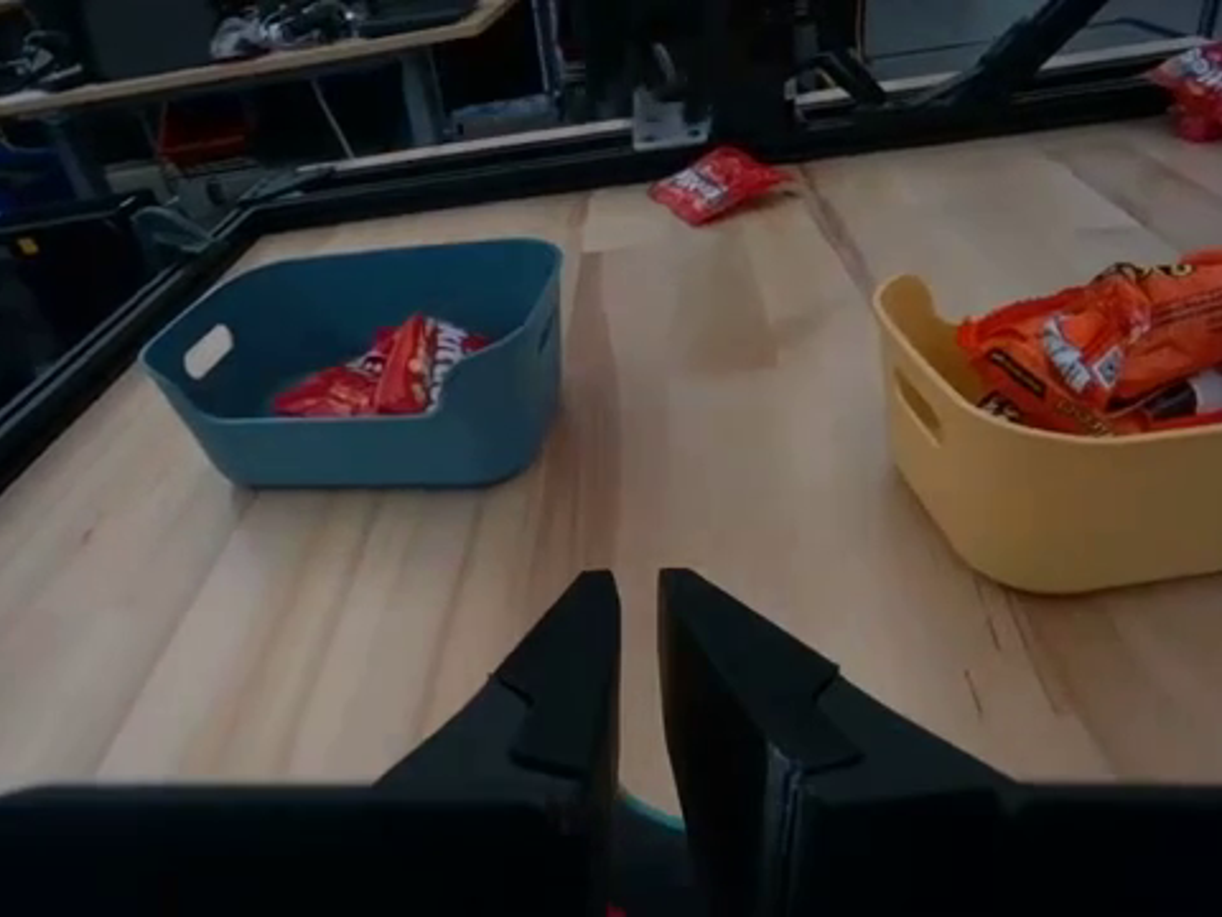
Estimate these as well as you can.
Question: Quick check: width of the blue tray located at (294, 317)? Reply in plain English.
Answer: About 15.6 cm, judging by the image.

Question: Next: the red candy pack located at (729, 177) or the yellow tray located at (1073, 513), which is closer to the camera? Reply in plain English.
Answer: The yellow tray, it seems.

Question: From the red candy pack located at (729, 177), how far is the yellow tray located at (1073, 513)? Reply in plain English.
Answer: My estimate is 35.7 cm.

